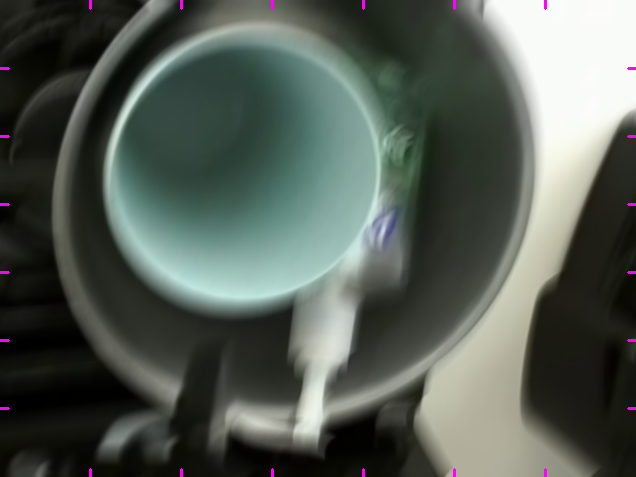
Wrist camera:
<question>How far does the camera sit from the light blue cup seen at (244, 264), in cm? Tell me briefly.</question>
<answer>About 27.0 centimetres.</answer>
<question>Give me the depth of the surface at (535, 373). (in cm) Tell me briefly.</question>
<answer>Approximately 51.7 centimetres.</answer>
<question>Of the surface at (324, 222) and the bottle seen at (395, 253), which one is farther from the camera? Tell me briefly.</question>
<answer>That would be the bottle seen at (395, 253).</answer>
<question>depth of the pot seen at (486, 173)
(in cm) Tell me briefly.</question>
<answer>The pot seen at (486, 173) sits about 33.1 centimetres away.</answer>
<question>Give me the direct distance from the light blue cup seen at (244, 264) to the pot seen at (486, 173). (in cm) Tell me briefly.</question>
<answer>Around 12.6 centimetres, point to point.</answer>
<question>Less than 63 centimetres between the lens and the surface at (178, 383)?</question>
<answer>yes</answer>
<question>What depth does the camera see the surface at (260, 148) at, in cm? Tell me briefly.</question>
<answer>Around 33.2 centimetres.</answer>
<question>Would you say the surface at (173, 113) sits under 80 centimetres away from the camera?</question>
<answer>yes</answer>
